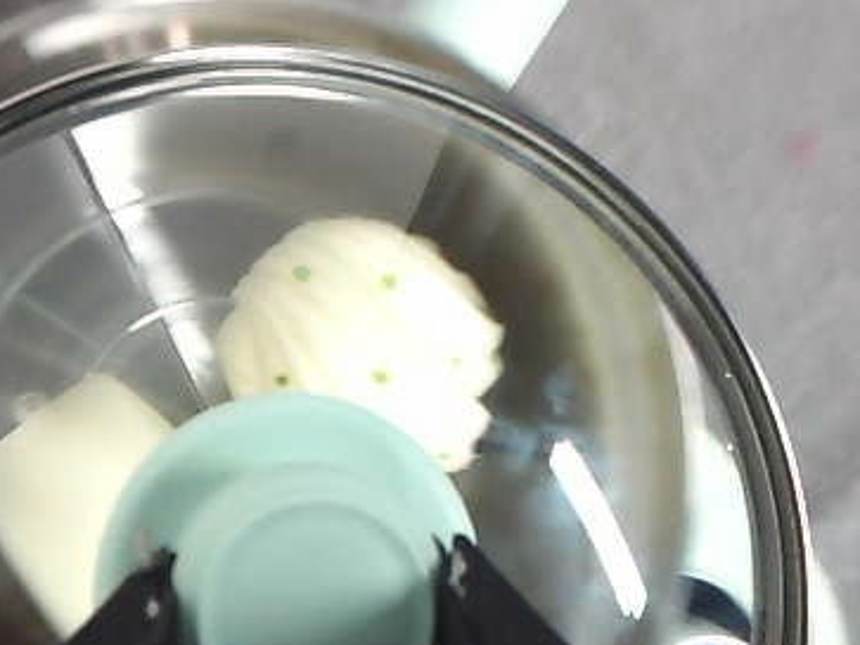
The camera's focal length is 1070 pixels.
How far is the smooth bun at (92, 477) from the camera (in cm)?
18.6
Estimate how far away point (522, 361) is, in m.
0.178
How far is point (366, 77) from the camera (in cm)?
16.6
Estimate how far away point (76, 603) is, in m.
0.186
